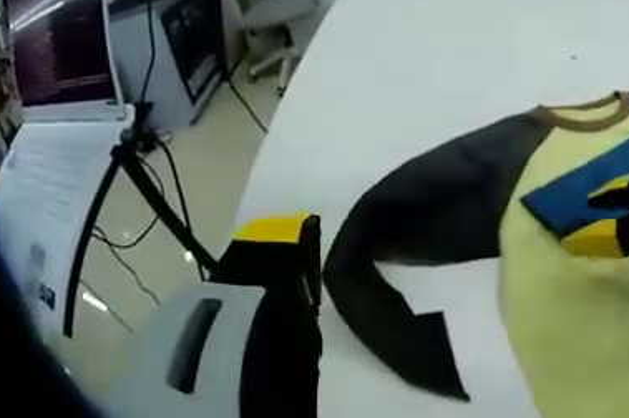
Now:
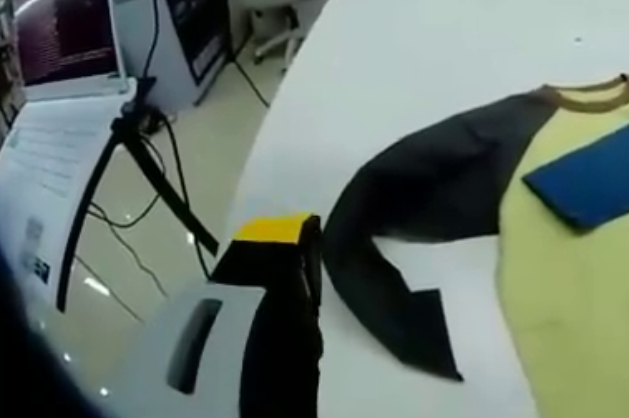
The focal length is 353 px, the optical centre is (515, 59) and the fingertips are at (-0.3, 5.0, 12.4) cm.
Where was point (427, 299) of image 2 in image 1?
[431, 322]
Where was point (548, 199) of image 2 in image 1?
[546, 220]
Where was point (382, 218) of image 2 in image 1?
[384, 243]
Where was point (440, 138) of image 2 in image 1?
[439, 163]
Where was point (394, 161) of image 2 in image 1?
[394, 188]
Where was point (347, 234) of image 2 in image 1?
[350, 260]
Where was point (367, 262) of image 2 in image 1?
[370, 287]
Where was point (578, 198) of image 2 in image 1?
[575, 217]
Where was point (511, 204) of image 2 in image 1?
[511, 226]
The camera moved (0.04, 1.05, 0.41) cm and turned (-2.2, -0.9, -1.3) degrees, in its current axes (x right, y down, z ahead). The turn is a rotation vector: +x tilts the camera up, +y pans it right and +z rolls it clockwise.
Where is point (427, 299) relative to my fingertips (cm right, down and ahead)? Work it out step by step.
In image 1: (431, 322)
Lens distortion: too large to triangulate
Depth: about 21.8 cm
Right of the camera: about -6.7 cm
Down from the camera: about 18.4 cm
From the fingertips = (right, down, depth) - fingertips = (-6.7, 18.4, 21.8) - (-0.3, 5.0, 12.4) = (-6.4, 13.4, 9.4) cm
Is that point where the fingertips would close? no
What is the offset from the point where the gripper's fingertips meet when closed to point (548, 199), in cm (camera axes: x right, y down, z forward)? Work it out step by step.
In image 1: (546, 220)
Lens distortion: too large to triangulate
Depth: about 30.5 cm
Right of the camera: about 3.0 cm
Down from the camera: about 12.9 cm
From the fingertips = (right, down, depth) - fingertips = (3.0, 12.9, 30.5) - (-0.3, 5.0, 12.4) = (3.3, 7.9, 18.1) cm
Is that point where the fingertips would close? no
